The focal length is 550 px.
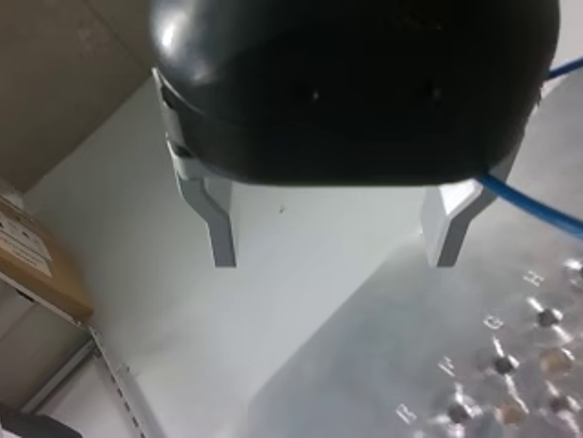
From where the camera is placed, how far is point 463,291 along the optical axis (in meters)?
0.189

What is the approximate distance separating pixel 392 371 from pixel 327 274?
37.27 inches

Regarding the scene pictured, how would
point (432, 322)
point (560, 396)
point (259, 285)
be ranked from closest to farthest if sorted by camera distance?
point (560, 396)
point (432, 322)
point (259, 285)

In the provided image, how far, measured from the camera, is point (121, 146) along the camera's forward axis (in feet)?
6.449

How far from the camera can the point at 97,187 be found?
1859 mm

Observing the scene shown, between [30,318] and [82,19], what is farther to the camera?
[82,19]

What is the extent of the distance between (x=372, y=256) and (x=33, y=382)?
34.78 inches

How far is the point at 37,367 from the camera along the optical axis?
1327 mm

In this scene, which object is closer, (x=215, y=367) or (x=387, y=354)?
(x=387, y=354)

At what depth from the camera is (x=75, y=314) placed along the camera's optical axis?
1343 millimetres

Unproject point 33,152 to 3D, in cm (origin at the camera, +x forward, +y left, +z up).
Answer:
(206.5, 95.4, 24.6)

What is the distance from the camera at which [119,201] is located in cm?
172.4

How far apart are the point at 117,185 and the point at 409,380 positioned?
1735 millimetres

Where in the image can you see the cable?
(571, 223)

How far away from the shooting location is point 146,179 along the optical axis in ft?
5.671

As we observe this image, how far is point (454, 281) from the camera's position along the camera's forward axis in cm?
19.3

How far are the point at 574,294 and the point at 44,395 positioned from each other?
141.0 centimetres

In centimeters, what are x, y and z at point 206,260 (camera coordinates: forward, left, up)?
(134.5, 20.7, -10.0)
